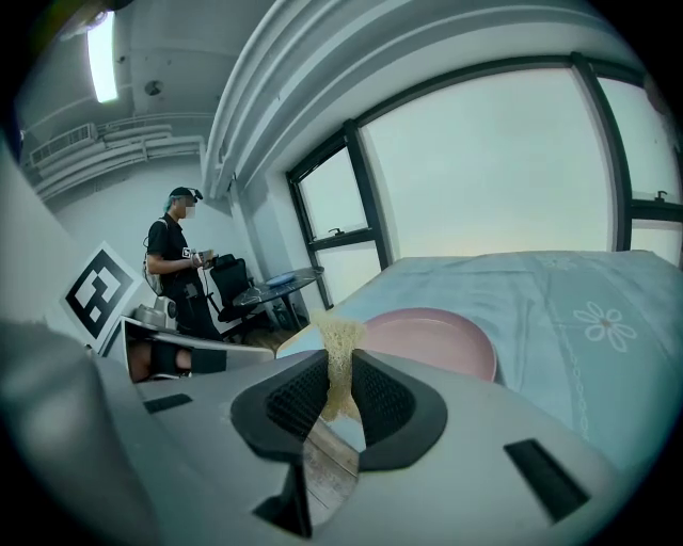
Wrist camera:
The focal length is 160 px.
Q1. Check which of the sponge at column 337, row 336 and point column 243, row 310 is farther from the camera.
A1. Point column 243, row 310

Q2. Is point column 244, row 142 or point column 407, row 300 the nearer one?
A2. Point column 407, row 300

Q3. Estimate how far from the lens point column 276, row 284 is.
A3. 1165 mm

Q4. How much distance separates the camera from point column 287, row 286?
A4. 1077 mm

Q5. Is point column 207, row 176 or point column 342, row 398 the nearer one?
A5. Point column 342, row 398

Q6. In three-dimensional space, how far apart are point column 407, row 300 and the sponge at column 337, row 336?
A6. 388 mm

